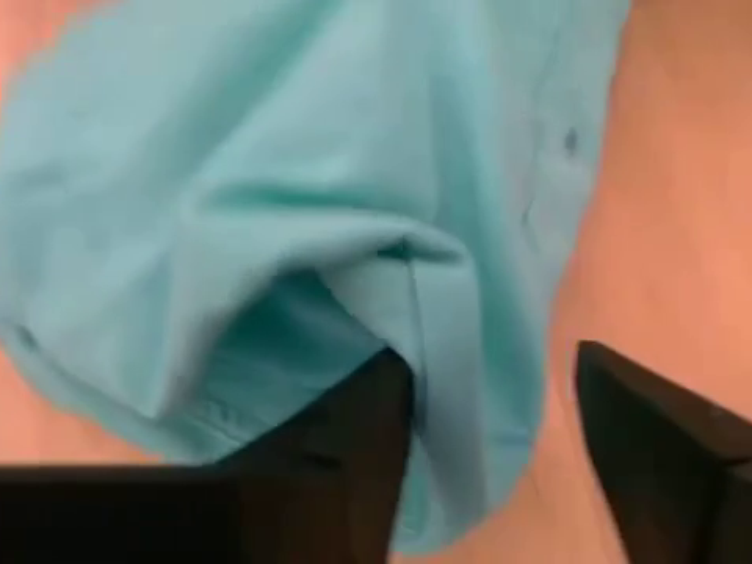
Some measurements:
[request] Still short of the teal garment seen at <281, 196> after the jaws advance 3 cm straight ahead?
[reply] No
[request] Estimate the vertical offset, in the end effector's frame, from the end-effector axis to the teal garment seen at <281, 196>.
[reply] Up by 3.5 cm
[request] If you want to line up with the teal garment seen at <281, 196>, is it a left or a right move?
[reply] Left
